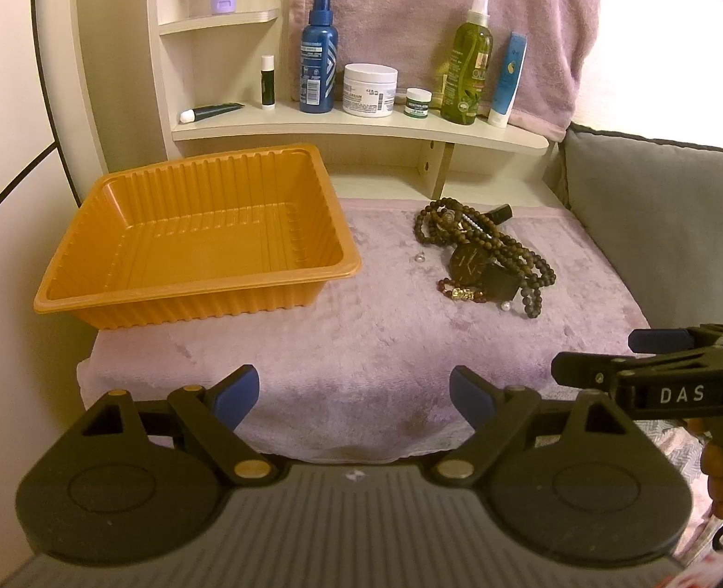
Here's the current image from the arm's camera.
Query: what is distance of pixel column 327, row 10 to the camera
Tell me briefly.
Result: Estimated at 28.3 centimeters.
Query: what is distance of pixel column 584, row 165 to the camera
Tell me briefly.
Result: Estimated at 41.8 centimeters.
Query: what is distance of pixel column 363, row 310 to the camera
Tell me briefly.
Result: Estimated at 30.0 centimeters.
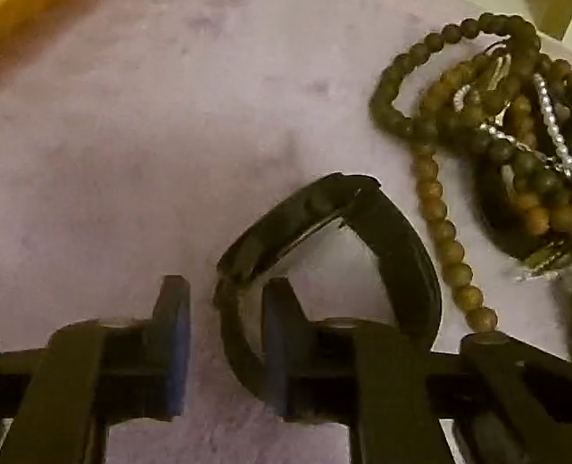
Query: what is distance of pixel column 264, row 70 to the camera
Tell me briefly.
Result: Estimated at 24.0 centimeters.
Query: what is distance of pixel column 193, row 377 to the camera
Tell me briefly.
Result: Estimated at 17.6 centimeters.
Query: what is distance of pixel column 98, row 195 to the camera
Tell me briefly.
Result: Estimated at 20.3 centimeters.
